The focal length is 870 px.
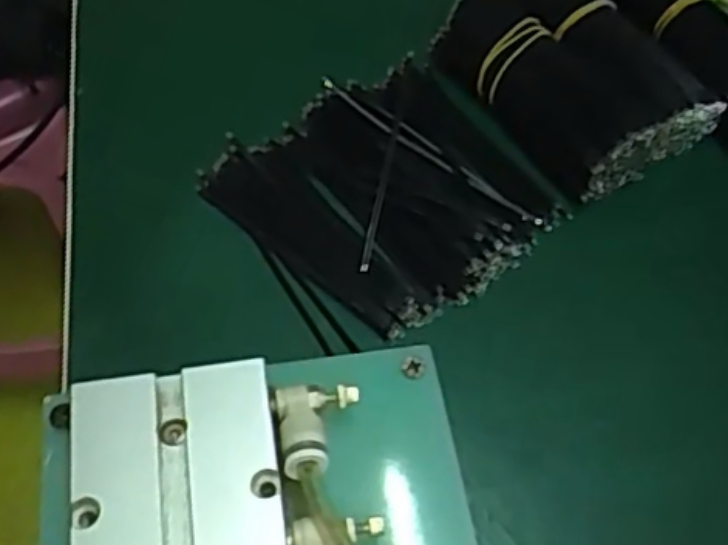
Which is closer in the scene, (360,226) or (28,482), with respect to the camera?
(360,226)

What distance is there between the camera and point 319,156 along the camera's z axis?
340mm

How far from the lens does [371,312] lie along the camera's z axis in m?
0.305

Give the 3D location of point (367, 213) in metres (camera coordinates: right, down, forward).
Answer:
(0.001, -0.022, 0.324)

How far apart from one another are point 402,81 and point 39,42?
47.4 cm

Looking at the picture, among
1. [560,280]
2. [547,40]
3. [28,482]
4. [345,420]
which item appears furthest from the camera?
[28,482]

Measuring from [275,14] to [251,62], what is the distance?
60 mm

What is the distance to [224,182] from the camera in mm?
334

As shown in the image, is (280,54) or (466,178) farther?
(280,54)

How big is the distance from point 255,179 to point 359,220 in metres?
0.045

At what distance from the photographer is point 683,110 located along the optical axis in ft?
1.110

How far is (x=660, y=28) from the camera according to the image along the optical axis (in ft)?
1.214

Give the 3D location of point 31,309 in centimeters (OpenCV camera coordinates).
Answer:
(-45.2, 5.0, 120.1)

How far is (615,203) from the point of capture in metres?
0.341

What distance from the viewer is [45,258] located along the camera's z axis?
1.190 m

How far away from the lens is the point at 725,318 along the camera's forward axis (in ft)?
1.078

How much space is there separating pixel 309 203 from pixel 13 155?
0.511m

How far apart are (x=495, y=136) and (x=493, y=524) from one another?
161mm

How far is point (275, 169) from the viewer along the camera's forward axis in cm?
34.0

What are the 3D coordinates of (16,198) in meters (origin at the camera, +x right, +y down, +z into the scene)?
(-0.457, -0.098, 1.160)

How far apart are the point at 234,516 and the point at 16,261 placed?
105.2 cm

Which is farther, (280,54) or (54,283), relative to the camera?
(54,283)

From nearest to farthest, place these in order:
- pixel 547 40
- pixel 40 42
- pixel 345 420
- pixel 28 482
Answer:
pixel 345 420, pixel 547 40, pixel 40 42, pixel 28 482
